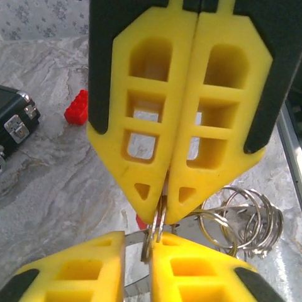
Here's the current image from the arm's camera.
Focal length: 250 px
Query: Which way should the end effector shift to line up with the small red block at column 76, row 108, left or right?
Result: left
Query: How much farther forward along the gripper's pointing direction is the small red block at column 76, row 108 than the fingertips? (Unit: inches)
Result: 12.8
